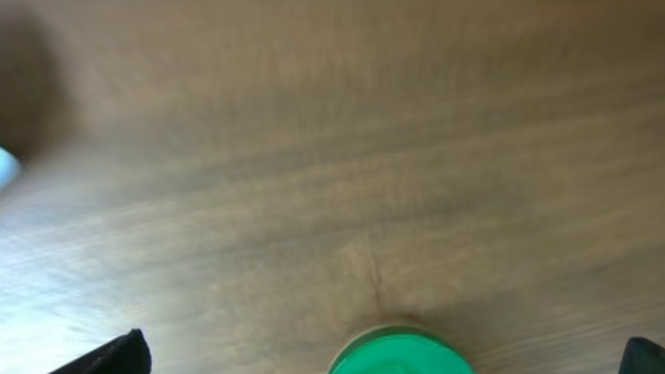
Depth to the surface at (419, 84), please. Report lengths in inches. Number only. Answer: 11.5
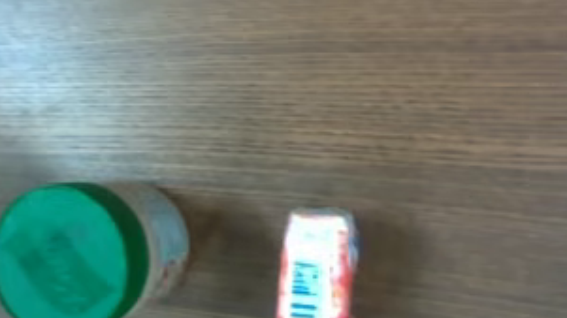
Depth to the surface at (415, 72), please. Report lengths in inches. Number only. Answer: 11.9
